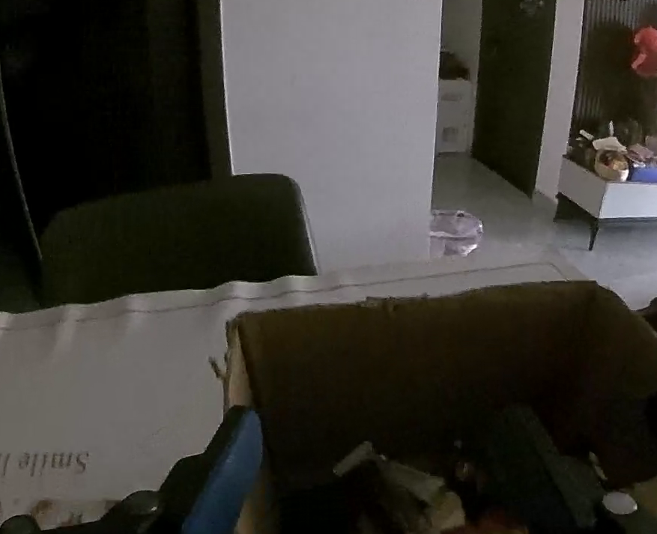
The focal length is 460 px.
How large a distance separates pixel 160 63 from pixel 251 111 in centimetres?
34.1

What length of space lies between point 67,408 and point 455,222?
5.347 ft

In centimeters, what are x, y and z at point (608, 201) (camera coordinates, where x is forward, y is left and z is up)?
(191.2, -133.6, 33.6)

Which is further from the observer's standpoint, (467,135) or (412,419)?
(467,135)

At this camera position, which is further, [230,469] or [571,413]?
[571,413]

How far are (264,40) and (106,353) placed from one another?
3.051 feet

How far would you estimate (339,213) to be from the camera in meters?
1.386

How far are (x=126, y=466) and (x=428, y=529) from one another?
9.59 inches

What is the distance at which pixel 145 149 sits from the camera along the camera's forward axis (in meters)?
1.332

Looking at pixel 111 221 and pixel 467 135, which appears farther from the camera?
pixel 467 135

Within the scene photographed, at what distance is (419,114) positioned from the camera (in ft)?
4.150

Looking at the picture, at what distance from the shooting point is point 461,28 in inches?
124.59

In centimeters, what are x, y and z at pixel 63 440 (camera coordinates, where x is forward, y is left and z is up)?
(35.0, 24.8, -15.1)

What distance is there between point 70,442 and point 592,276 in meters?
2.078

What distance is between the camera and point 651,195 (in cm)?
193.2

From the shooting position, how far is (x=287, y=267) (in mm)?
595

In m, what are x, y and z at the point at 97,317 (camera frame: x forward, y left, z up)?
(0.512, 0.284, -0.057)

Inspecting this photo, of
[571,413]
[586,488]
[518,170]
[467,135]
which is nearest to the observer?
[586,488]

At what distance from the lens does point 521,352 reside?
0.277 metres

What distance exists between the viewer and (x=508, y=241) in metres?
2.173

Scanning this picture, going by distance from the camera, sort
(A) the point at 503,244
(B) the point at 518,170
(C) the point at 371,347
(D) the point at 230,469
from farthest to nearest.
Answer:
(B) the point at 518,170
(A) the point at 503,244
(C) the point at 371,347
(D) the point at 230,469

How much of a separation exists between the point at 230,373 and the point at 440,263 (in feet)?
1.399

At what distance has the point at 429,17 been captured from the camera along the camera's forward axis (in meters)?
1.123
